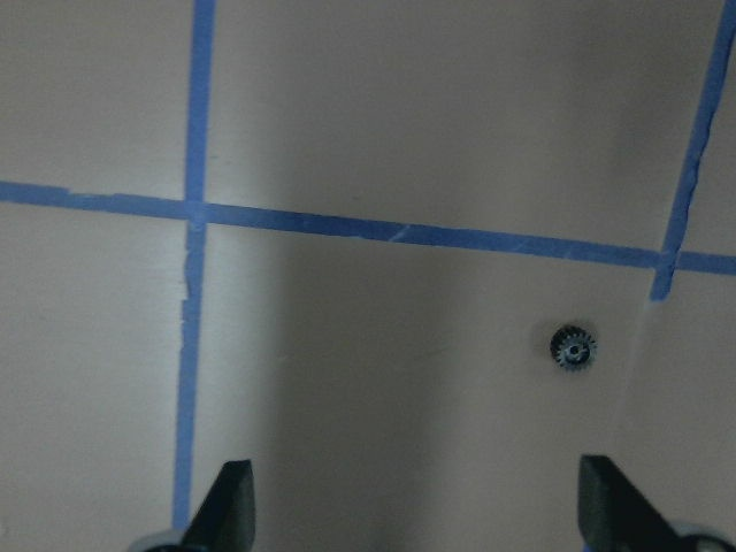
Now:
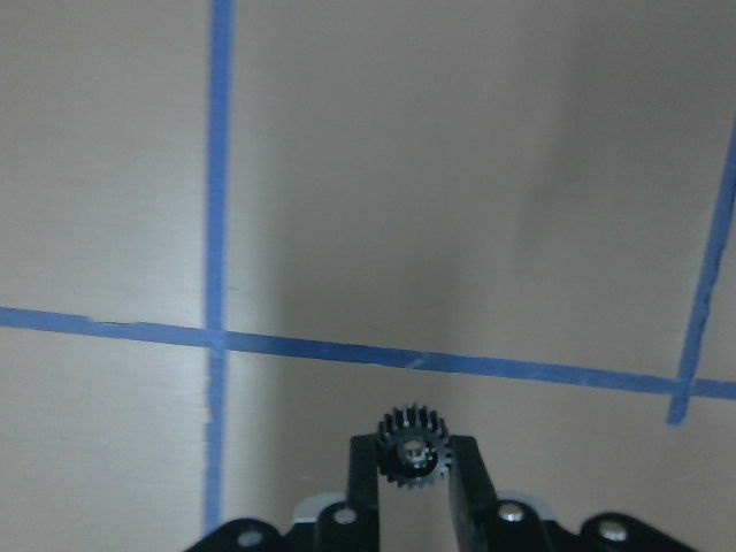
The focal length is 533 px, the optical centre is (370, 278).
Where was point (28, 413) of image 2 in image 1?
out of view
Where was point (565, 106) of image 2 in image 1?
out of view
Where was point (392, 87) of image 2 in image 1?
out of view
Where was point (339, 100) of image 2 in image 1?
out of view
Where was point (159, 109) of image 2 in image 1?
out of view
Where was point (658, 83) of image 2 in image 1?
out of view
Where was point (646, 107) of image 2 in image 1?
out of view
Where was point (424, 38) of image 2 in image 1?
out of view
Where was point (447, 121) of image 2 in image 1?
out of view
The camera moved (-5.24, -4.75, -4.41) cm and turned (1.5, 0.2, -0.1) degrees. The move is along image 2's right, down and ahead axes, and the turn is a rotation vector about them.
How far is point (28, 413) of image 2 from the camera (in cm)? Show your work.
Same point in image 1: out of view, so can't triangulate
Estimated depth ≈ 28.0 cm
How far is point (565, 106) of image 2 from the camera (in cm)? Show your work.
Same point in image 1: out of view, so can't triangulate
Estimated depth ≈ 24.7 cm
